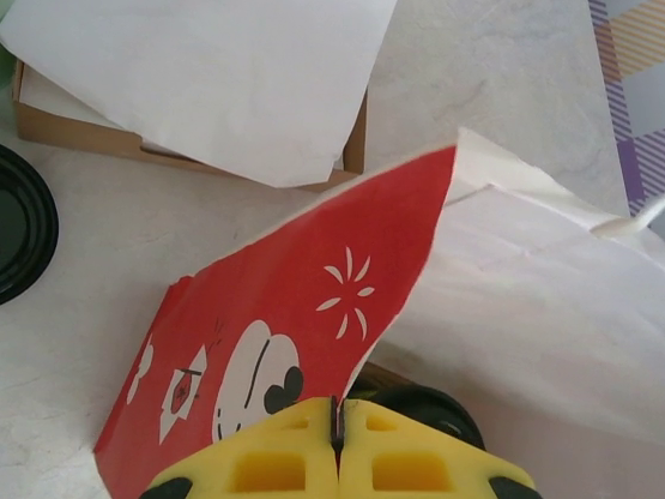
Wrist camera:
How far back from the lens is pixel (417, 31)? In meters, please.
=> 0.451 meters
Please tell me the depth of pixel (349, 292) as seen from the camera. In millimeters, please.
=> 107 millimeters
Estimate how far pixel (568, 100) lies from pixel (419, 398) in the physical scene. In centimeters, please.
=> 48.1 centimeters
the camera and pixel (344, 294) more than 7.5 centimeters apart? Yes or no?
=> yes
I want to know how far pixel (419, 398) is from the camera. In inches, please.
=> 9.7 inches
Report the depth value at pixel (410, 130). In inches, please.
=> 16.9 inches
